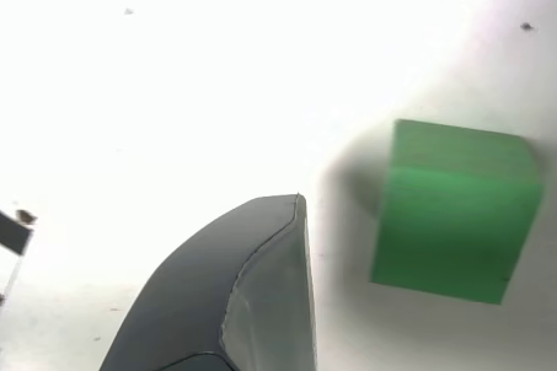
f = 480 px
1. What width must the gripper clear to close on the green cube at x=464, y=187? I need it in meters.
It measures about 0.040m.
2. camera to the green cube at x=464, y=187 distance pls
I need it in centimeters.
Its depth is about 12.8cm.
